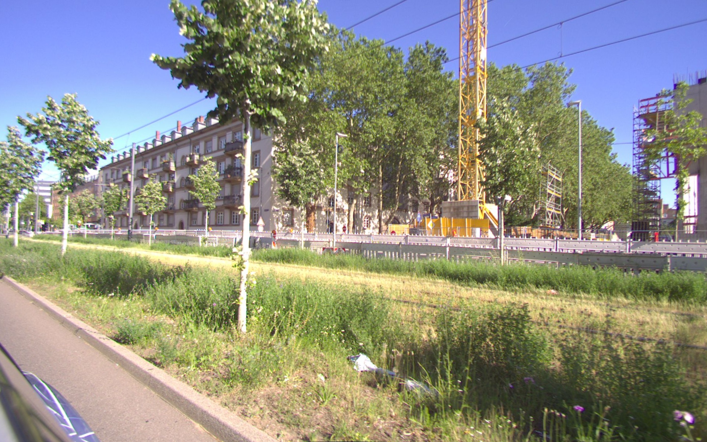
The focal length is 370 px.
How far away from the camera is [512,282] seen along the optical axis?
34.0ft

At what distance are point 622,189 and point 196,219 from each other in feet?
258

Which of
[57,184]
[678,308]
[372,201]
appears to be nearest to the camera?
[678,308]

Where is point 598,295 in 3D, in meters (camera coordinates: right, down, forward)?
(5.96, 1.75, 8.72)

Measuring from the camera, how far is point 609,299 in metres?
8.57

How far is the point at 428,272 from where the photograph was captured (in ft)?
40.5

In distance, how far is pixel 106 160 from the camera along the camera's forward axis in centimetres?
1194

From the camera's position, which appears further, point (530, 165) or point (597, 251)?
point (597, 251)

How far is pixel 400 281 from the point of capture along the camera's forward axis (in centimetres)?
1130

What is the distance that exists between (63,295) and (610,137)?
79.9 meters

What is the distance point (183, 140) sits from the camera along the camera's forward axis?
178ft

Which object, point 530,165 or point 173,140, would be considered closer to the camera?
point 530,165

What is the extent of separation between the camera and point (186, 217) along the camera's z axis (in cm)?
5278

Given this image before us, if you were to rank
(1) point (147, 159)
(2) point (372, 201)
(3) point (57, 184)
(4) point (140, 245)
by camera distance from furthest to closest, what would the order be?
(1) point (147, 159), (2) point (372, 201), (4) point (140, 245), (3) point (57, 184)

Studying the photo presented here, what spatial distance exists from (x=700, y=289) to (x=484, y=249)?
6.01 metres

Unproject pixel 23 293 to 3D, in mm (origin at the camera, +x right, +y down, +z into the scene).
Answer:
(-6995, 1544, 7925)

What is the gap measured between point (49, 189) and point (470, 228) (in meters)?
28.2

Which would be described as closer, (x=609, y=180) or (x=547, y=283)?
(x=547, y=283)

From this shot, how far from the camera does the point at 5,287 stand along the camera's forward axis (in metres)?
9.27

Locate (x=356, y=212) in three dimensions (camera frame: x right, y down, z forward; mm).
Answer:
(1114, -950, 49900)

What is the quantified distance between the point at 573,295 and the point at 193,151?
52.9m

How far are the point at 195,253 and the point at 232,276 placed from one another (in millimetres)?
12603

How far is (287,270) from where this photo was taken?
14.0 m
